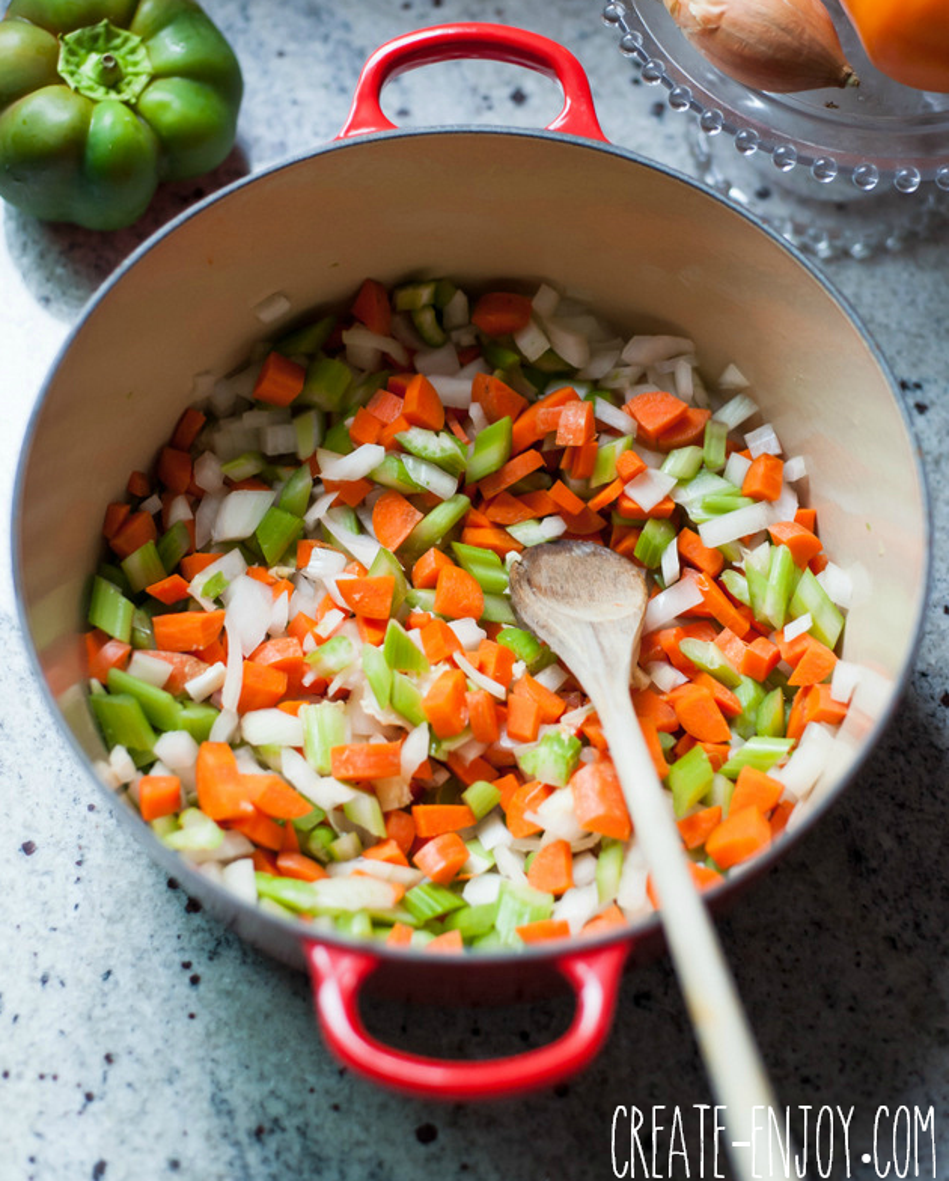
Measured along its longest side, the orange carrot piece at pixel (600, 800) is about 2.2 cm.
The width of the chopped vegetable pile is 21.8 cm.
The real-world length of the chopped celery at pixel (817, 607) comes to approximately 3.3 cm.
